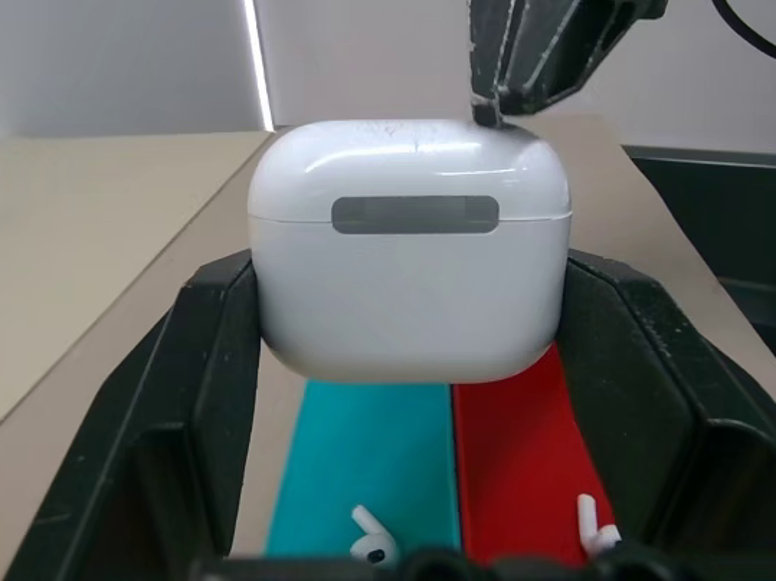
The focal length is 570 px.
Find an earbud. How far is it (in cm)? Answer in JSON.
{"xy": [376, 548], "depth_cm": 19.7}
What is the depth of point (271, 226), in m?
0.08
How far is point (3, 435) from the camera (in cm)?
28.0
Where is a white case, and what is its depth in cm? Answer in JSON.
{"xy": [412, 285], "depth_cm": 8.5}
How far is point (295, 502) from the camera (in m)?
0.22
